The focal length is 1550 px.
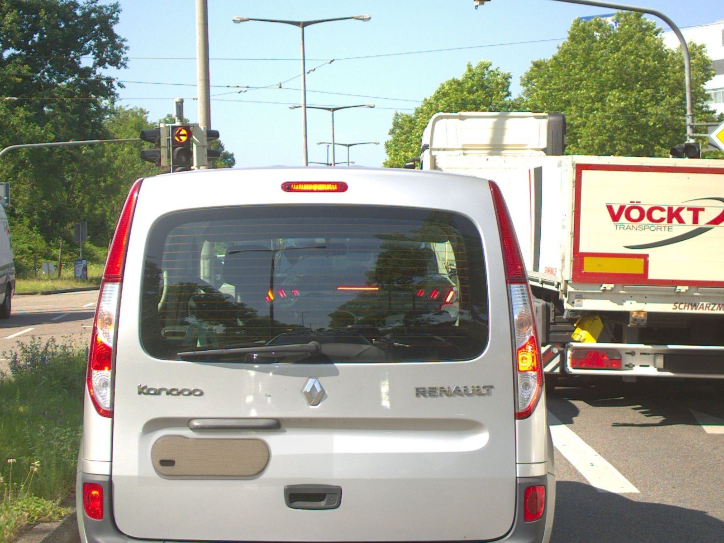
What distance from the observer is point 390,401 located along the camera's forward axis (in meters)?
5.34

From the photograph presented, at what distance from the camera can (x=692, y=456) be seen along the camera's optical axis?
449 inches

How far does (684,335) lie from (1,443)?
8.49 m

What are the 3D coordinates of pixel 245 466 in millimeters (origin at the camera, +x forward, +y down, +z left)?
(5482, 687, 411)

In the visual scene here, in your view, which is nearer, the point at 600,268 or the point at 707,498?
the point at 707,498

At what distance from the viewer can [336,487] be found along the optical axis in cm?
536

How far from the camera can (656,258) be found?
40.8ft

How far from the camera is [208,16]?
23.7 m

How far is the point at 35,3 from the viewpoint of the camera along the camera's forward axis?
72.4 meters

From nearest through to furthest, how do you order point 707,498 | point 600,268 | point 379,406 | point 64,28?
1. point 379,406
2. point 707,498
3. point 600,268
4. point 64,28

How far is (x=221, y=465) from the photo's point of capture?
17.8 feet

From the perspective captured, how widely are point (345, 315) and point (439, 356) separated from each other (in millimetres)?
379

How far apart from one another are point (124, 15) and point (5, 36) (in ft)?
28.6

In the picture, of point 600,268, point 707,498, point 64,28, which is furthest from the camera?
point 64,28

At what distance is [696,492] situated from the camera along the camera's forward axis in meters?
9.56

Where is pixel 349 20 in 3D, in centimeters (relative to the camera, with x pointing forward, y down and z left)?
(6000, -965, 48)

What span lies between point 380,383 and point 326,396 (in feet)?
0.64

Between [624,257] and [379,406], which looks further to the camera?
[624,257]

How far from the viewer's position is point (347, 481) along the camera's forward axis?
536 cm

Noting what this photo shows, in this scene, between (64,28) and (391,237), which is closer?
(391,237)

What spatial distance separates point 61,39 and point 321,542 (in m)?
70.9

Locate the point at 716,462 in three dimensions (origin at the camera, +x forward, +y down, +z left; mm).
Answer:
(11001, 1341, -2508)

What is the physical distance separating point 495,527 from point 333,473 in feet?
1.95
